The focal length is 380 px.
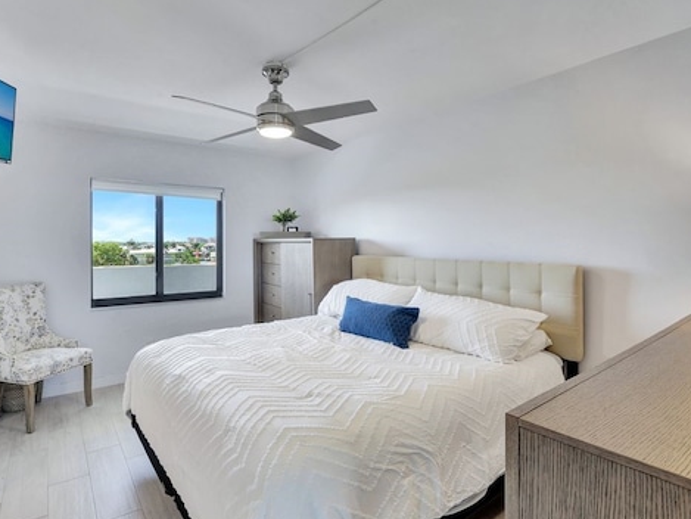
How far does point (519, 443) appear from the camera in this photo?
874mm

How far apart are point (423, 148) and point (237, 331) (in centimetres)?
227

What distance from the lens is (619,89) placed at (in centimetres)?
231

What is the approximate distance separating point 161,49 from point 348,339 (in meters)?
2.16

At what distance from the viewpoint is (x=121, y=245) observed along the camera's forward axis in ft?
13.1

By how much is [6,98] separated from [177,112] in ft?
4.27

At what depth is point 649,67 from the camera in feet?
7.22

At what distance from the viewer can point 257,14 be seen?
70.9 inches

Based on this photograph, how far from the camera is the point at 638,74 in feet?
7.35

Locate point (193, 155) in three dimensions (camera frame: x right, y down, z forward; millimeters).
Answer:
(-1745, -1192, 4249)

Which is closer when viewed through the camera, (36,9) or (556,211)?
(36,9)

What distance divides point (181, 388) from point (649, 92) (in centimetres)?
302

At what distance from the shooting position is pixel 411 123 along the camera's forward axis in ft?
11.7

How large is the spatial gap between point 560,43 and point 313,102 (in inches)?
65.6

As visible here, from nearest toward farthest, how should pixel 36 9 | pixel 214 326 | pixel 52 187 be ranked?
1. pixel 36 9
2. pixel 52 187
3. pixel 214 326

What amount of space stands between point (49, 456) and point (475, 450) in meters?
2.73

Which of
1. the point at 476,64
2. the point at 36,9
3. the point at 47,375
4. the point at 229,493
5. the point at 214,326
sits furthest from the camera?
the point at 214,326

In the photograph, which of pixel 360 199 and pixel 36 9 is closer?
pixel 36 9

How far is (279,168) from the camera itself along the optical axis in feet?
16.3

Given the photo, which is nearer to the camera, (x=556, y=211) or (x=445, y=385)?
(x=445, y=385)

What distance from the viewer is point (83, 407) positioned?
10.8ft

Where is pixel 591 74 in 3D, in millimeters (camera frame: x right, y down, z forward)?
(1536, -1162, 2414)

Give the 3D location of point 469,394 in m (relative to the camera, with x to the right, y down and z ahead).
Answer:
(0.59, 0.65, 1.88)
